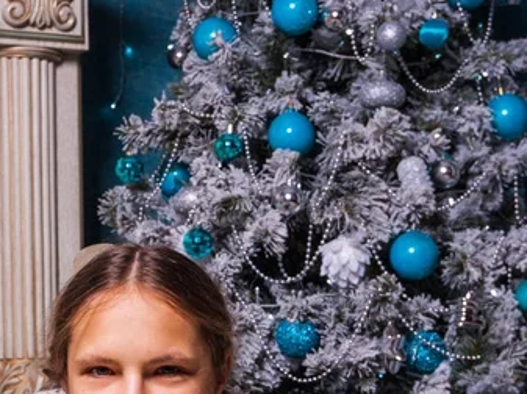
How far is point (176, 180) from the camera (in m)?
2.479
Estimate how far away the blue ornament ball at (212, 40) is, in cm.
237.1
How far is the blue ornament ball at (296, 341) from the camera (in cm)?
221.7
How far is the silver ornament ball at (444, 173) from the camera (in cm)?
224.4
